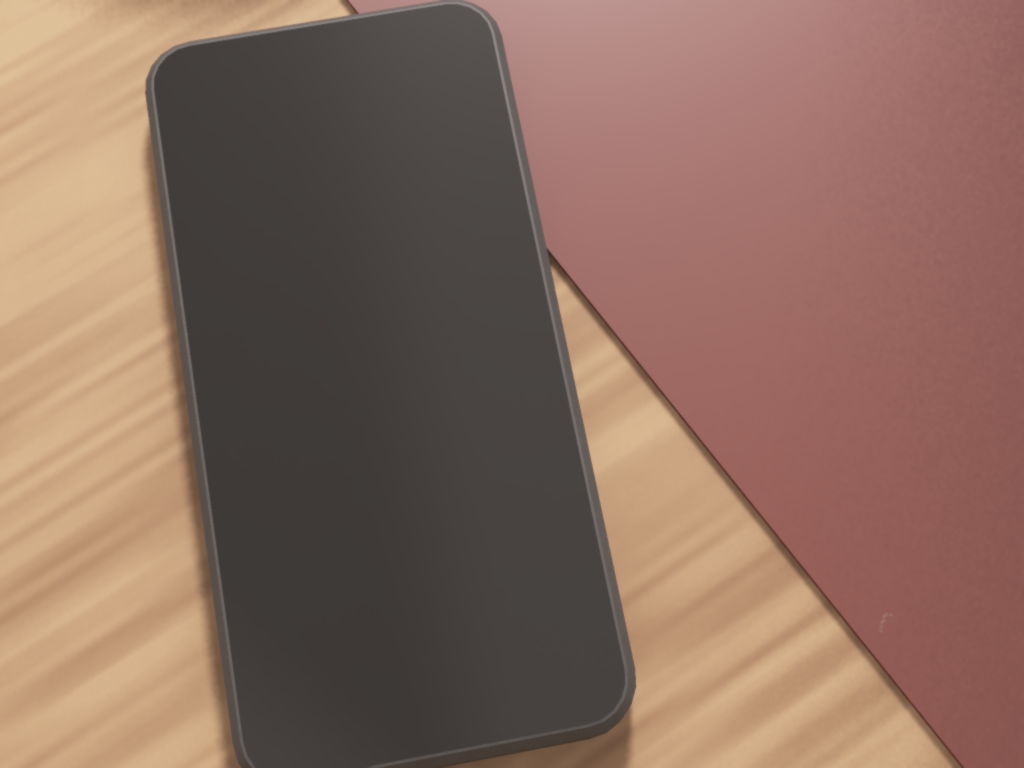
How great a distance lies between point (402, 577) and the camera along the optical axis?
27.9 centimetres

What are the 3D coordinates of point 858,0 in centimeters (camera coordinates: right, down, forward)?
(6.9, -7.7, 32.4)

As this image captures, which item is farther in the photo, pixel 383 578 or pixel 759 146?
pixel 759 146

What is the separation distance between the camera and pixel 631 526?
29.2cm

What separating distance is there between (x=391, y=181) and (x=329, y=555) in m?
0.071

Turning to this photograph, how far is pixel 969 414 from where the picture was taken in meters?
0.298

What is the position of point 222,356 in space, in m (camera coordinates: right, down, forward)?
(-0.052, -0.005, 0.291)

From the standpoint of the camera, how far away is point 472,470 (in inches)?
11.23

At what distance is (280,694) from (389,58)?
0.121m

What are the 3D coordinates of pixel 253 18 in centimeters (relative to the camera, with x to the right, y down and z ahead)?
(-5.2, -7.3, 32.3)

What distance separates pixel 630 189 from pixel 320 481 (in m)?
0.083

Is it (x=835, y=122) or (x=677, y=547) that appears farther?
(x=835, y=122)

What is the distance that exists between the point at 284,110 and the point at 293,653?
0.103 metres

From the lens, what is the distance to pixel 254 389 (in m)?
0.289

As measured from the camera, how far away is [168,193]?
30.1 centimetres

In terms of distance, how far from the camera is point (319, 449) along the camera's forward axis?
0.286 meters

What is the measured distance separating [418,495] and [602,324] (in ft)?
0.163

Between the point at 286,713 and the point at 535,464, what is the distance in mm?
60

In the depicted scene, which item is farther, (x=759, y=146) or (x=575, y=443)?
(x=759, y=146)

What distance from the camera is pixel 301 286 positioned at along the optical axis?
29.5 cm

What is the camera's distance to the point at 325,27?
12.27 inches
